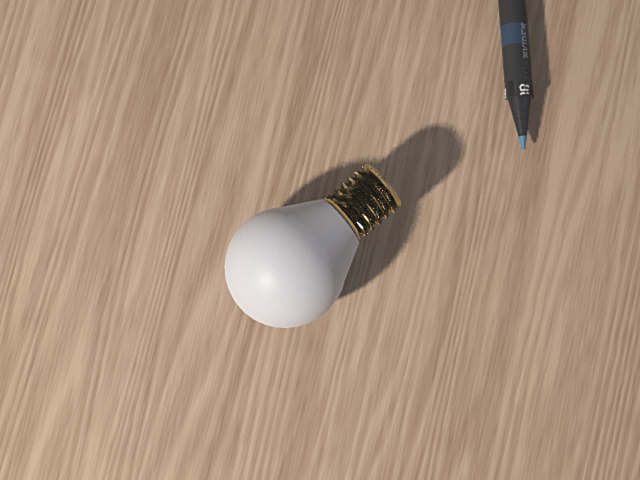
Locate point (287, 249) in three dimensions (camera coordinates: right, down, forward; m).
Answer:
(-0.014, 0.004, 0.526)

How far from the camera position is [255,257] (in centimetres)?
52.8

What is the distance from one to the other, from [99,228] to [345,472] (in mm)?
160

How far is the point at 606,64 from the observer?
600mm

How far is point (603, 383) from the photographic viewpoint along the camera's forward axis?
57.6cm

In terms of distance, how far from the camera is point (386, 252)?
0.58 metres

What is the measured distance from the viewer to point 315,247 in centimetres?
53.0

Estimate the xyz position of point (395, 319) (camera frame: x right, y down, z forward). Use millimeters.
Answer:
(35, 37, 577)

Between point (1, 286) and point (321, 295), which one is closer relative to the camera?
point (321, 295)

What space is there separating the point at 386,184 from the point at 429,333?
0.253 ft

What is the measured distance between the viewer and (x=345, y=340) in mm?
575

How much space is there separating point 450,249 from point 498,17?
0.383 feet

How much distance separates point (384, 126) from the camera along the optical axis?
1.940 feet

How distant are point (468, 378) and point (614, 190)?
0.375ft

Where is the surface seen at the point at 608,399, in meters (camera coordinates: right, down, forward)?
(0.134, 0.074, 0.575)

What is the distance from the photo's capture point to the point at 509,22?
0.59m

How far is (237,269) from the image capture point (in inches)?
21.02

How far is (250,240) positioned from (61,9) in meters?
0.16

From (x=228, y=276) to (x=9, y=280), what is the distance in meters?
0.11
